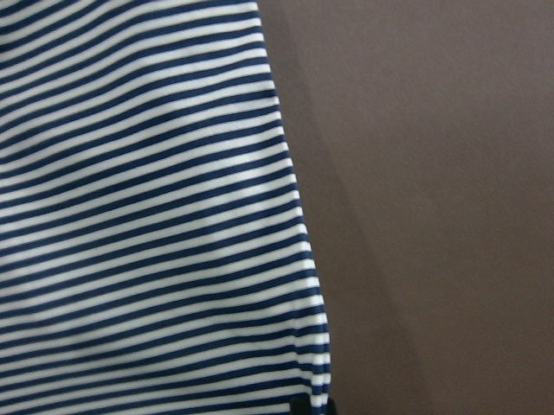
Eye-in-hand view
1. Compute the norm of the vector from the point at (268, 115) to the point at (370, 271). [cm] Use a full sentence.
In the real scene, the point at (268, 115) and the point at (370, 271) are separated by 7.8 centimetres, point to point.
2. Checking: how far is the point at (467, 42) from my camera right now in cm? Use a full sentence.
Along the camera's viewing axis, the point at (467, 42) is 16.1 centimetres out.
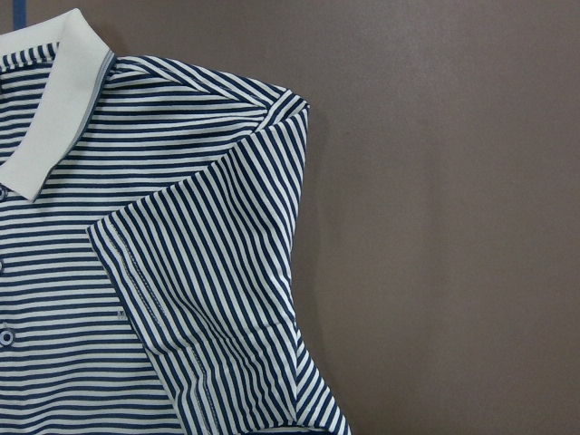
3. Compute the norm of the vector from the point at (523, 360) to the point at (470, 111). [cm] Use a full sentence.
In the real scene, the point at (523, 360) and the point at (470, 111) are separated by 15.8 centimetres, point to point.
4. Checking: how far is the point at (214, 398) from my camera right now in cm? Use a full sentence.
Along the camera's viewing axis, the point at (214, 398) is 26.9 centimetres out.
